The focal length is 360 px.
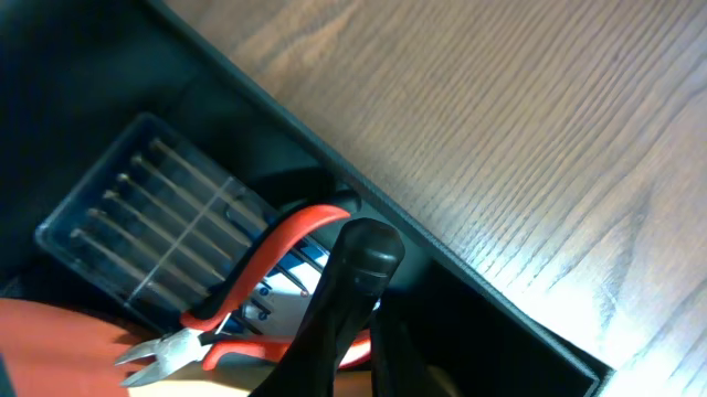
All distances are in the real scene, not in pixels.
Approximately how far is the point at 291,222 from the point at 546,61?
0.158 m

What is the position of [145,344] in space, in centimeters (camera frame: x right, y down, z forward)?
(-7.7, 5.3, 13.0)

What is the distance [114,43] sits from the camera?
0.535 feet

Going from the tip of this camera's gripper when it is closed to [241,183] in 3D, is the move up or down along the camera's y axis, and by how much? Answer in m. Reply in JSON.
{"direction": "up", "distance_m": 0.041}

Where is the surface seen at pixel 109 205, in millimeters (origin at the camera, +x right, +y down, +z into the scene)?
(-106, 3, 153)

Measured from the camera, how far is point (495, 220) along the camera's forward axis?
18.7cm

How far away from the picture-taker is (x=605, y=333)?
19.5cm

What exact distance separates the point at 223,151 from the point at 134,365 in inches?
3.67

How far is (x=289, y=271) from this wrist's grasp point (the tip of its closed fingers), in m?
0.075

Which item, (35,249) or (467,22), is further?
(467,22)

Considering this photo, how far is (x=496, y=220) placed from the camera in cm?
18.7

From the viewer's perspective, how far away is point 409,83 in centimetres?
18.1

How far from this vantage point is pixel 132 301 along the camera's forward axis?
151mm

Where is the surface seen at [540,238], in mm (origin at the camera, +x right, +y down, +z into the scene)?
(98, 21, 190)

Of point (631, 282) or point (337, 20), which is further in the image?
point (631, 282)

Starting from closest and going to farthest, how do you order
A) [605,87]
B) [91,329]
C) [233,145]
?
[91,329], [233,145], [605,87]

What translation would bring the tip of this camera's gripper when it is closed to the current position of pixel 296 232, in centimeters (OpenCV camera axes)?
(-2.3, -2.1, 4.7)

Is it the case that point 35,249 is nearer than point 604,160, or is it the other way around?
point 35,249

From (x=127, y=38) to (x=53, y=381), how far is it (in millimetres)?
147

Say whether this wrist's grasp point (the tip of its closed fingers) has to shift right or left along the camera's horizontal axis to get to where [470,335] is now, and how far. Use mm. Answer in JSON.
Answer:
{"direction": "right", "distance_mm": 53}

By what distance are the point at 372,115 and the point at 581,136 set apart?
114mm

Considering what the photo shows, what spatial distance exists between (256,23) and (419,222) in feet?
0.413

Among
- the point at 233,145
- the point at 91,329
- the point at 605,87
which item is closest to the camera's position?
the point at 91,329

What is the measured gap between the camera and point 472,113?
0.606 ft

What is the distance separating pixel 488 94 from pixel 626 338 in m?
0.155

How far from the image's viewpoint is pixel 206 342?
0.433 ft

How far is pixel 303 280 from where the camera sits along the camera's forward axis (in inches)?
6.56
